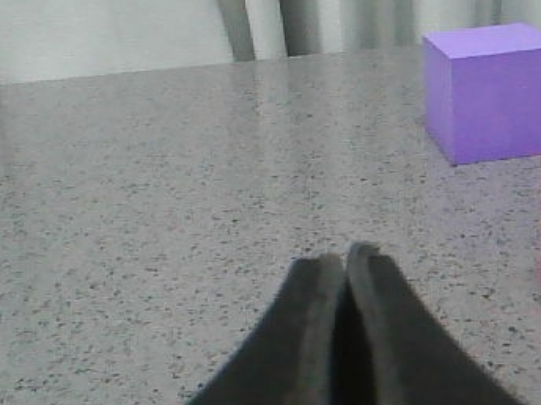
distance camera to the surface at (x=269, y=316) ... 9.9 cm.
camera proximity the surface at (x=261, y=167) vs the surface at (x=126, y=311) ... The surface at (x=126, y=311).
closer: the surface at (x=154, y=43) or the surface at (x=397, y=363) ... The surface at (x=397, y=363).
depth of the surface at (x=13, y=16) ... 64.1 cm.
the surface at (x=535, y=24) distance from lens ... 65.6 cm.
